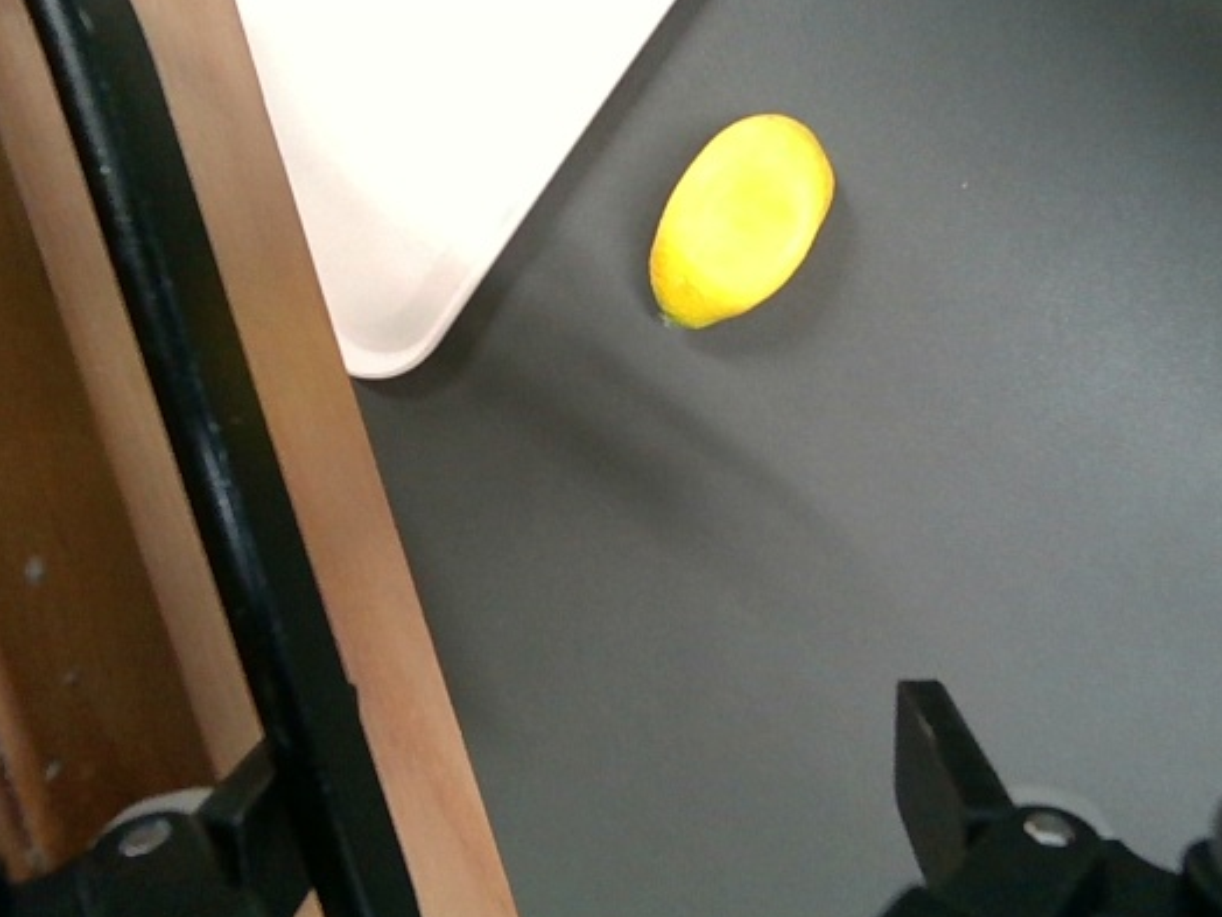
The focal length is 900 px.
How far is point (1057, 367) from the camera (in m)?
0.35
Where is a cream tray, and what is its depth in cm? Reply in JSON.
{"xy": [460, 15], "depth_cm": 35.7}
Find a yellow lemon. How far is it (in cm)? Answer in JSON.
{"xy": [745, 220], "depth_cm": 32.0}
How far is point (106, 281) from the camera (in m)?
0.14
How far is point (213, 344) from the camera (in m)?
0.11
